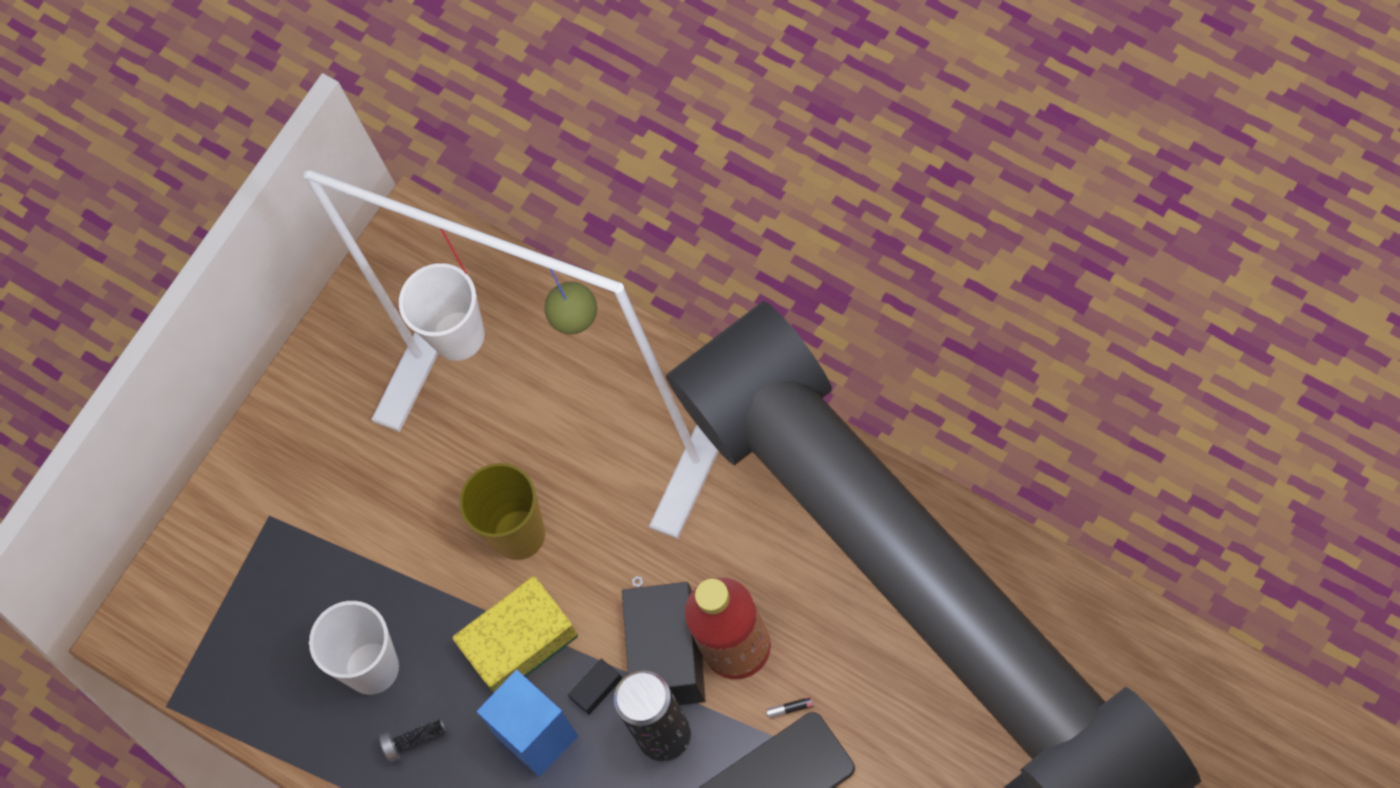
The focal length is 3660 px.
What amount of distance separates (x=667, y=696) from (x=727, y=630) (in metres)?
0.084

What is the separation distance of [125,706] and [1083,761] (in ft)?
4.494

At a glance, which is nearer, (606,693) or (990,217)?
(606,693)

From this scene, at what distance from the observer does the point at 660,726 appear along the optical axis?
341.5cm

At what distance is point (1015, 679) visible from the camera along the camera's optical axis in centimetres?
298.2

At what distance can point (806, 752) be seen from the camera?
11.450ft

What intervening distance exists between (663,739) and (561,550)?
257mm

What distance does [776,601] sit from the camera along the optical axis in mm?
3558

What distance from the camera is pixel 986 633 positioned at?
3.006 m

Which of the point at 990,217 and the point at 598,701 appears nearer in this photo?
the point at 598,701

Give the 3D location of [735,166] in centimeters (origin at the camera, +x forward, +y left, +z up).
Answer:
(471.9, -4.6, 29.4)

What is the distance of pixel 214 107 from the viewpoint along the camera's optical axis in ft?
15.975

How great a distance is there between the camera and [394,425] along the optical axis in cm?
367.5

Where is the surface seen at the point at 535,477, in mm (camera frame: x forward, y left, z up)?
(3644, 164, -83)

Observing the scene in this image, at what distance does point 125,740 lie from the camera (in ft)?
14.973

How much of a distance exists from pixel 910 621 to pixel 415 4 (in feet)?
6.662

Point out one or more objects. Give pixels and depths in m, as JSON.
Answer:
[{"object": "sponge", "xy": [516, 634], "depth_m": 3.544}, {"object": "cup", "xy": [355, 647], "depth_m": 3.599}]

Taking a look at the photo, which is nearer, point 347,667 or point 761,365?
point 761,365
